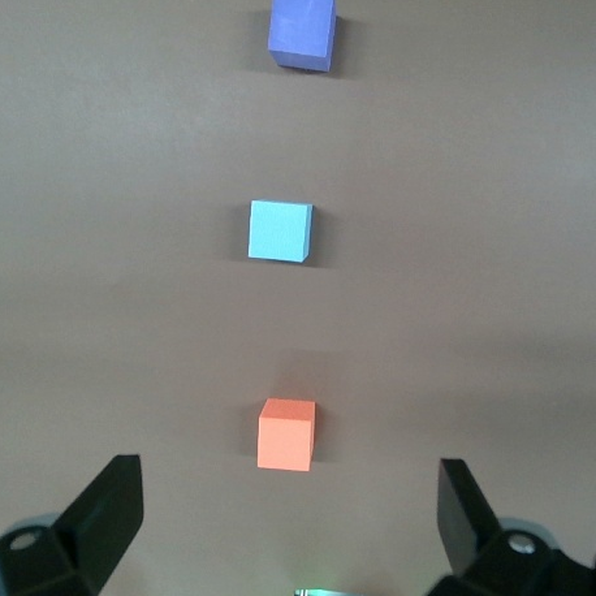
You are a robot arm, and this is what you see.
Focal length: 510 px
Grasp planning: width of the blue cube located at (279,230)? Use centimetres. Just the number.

6.5

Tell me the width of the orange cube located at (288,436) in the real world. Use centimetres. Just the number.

6.5

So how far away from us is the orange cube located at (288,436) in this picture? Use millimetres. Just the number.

581

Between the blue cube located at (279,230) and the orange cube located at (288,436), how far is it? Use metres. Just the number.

0.237

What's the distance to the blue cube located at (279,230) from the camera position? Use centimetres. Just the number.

53.5

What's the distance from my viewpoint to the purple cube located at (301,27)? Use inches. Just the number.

19.6

